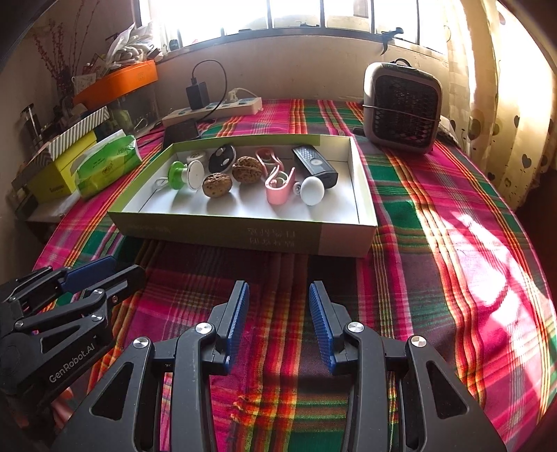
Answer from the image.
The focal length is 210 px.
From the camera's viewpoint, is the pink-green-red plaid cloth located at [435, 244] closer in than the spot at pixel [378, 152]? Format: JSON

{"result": true}

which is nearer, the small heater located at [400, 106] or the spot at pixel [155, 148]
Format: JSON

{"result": "small heater located at [400, 106]"}

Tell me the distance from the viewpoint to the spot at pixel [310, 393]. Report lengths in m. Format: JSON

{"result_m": 0.097}

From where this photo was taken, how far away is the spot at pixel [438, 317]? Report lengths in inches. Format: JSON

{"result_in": 4.4}

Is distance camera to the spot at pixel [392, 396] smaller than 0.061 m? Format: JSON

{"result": false}

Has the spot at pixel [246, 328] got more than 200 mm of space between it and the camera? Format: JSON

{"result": false}

